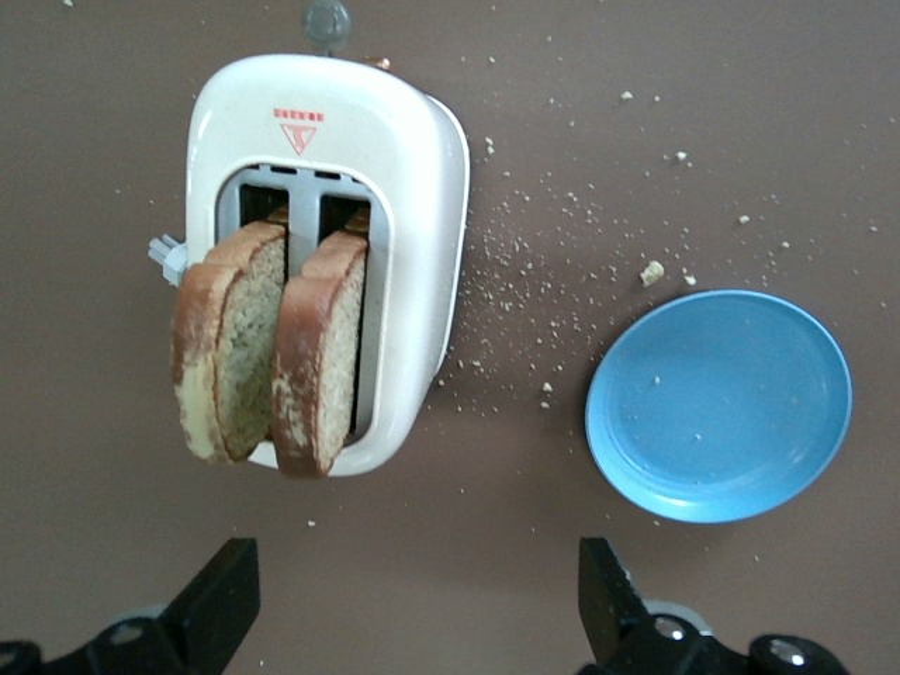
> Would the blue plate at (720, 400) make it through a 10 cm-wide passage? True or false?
False
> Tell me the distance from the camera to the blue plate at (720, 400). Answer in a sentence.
I'd say 43.7 cm.
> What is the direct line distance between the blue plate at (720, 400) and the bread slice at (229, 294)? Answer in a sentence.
They're about 38.0 cm apart.
